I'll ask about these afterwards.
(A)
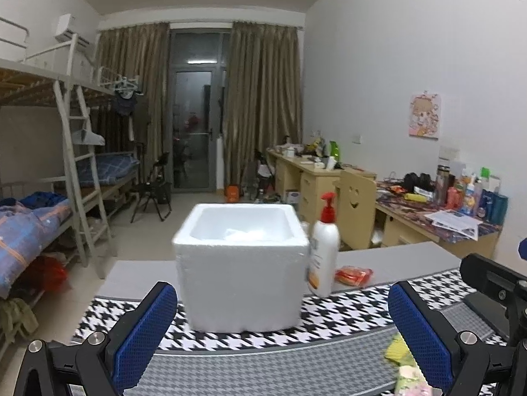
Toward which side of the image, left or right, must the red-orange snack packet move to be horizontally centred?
Left
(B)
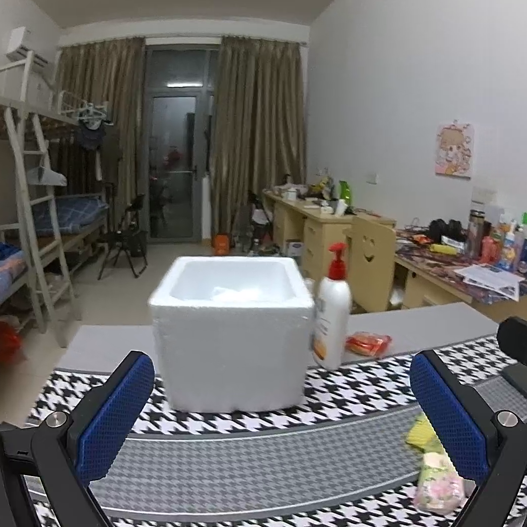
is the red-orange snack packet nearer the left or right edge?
Right
